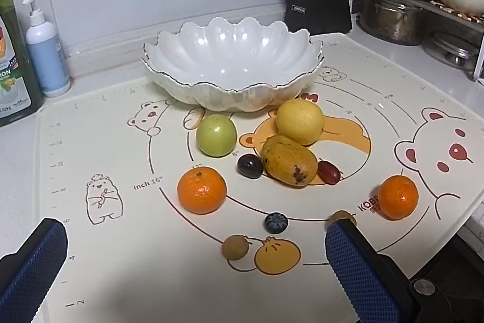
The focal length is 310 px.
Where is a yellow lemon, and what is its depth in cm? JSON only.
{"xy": [300, 119], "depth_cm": 34.9}
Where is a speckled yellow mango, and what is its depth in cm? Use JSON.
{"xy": [291, 163], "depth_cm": 30.3}
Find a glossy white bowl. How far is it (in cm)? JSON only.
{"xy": [220, 66], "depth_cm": 55.6}
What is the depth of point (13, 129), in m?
0.458
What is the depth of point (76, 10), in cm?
53.1
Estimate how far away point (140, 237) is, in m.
0.287
